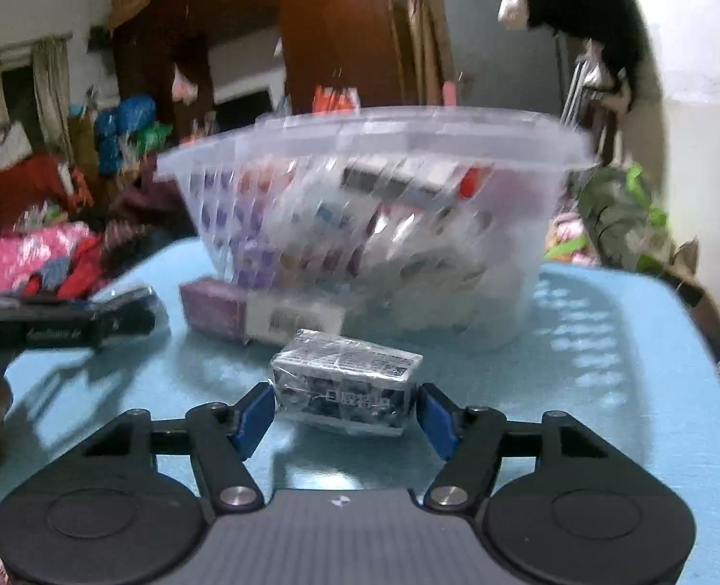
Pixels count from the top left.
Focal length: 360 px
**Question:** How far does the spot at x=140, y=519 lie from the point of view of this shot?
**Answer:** ~1.7 inches

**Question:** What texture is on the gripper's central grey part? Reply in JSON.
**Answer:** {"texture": "ridged"}

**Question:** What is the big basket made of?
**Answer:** The big basket seems to be made of translucent plastic.

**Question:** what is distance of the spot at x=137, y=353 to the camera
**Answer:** ~9.4 inches

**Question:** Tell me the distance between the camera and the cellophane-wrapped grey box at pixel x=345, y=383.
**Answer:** ~4.8 inches

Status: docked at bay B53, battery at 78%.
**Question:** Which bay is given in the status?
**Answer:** The status gives bay B53.

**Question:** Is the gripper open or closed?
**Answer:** Partly open, around a small box

